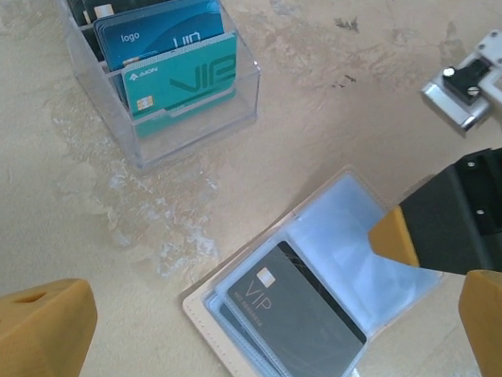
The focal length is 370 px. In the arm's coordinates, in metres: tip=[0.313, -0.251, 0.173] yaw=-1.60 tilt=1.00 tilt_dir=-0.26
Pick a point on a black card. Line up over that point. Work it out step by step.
Black card: at (289, 309)
Going straight down, the gripper lands at: (185, 330)
Gap right in the image ≈ 0.065 m
Gap up in the image ≈ 0.014 m
Image right, in the arm's axes = (cos(yaw), sin(yaw)) = (cos(-1.60), sin(-1.60)) = (-0.029, -1.000)
Image up, in the arm's axes = (-sin(yaw), cos(yaw)) = (1.000, -0.029)
Move = gap right * image right + gap up * image up = 0.065 * (-0.029, -1.000) + 0.014 * (1.000, -0.029) = (0.012, -0.065) m
Target = tip + move = (0.313, -0.251) + (0.012, -0.065) = (0.325, -0.316) m
Length of the move = sqrt(0.012^2 + (-0.065)^2) = 0.066 m
Lined up before moving (within 0.02 m)? 0.066 >= 0.02, so no
